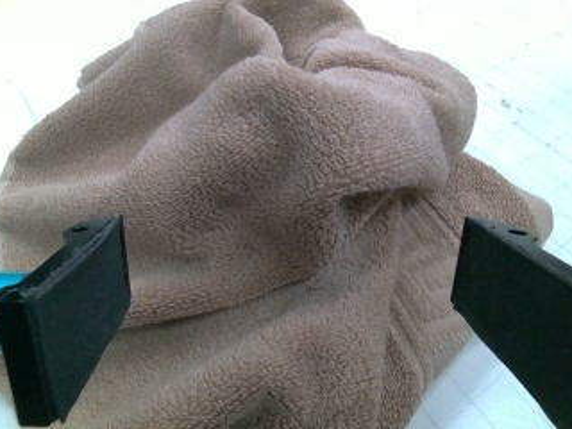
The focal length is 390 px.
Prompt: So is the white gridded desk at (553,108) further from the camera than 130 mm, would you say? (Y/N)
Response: Y

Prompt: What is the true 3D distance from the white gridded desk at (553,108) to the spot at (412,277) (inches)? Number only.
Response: 7.8

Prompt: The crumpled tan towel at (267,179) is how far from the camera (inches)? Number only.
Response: 5.6

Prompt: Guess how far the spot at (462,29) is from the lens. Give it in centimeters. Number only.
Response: 34.0

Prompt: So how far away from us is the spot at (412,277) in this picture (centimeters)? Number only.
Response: 17.1

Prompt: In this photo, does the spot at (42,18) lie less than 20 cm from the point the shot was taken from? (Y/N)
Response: N

